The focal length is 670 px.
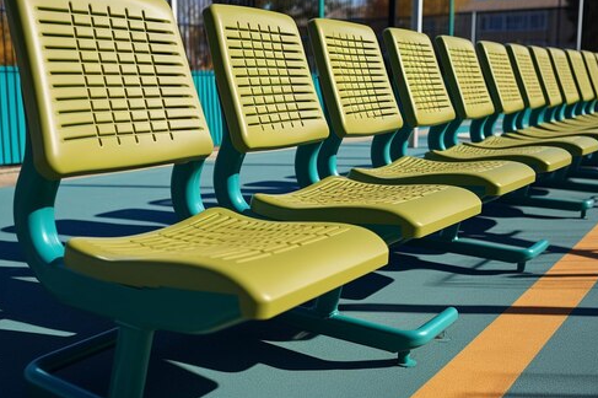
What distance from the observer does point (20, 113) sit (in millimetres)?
6851

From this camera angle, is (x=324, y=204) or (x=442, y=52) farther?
(x=442, y=52)

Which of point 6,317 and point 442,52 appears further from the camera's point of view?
point 442,52

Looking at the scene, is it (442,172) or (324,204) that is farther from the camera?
(442,172)

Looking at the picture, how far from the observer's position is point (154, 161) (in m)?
1.81

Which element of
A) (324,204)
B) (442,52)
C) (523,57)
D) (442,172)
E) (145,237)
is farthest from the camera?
(523,57)

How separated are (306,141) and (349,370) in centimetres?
85

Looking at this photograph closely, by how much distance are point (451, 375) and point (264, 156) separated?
628cm

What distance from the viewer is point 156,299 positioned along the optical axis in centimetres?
137

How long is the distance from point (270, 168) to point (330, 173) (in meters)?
3.91

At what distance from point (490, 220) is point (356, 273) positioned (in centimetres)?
290

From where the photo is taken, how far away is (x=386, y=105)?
2.96 meters

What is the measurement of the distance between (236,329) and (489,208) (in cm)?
275

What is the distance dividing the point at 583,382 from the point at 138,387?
122cm

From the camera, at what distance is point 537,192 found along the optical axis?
514 cm

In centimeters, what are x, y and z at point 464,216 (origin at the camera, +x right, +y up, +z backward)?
(52, -6, -208)

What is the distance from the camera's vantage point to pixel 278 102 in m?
2.31

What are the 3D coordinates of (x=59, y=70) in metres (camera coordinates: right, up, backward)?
(-0.58, 0.31, -1.62)

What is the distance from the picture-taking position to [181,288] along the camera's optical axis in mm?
1233

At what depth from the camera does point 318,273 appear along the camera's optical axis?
1.30 meters

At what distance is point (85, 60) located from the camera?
1.71m

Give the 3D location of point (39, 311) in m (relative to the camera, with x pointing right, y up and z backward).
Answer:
(-0.95, -0.41, -2.47)

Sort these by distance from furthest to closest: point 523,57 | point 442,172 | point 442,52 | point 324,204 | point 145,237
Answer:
point 523,57
point 442,52
point 442,172
point 324,204
point 145,237
